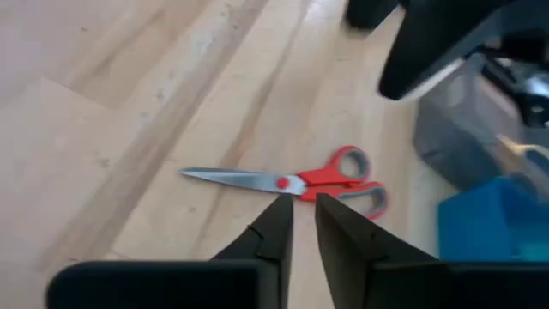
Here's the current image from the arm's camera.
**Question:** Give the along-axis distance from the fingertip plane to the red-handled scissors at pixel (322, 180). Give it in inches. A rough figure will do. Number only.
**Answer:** 5

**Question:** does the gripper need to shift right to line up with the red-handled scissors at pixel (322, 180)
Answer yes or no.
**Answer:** yes

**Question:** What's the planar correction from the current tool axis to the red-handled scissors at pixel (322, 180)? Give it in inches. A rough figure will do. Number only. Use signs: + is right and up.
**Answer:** (1, -2)

